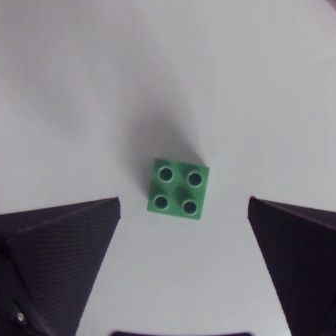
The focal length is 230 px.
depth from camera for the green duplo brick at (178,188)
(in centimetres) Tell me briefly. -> About 12.4 cm from the camera.
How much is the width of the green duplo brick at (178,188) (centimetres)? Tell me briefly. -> The green duplo brick at (178,188): about 3.1 cm.
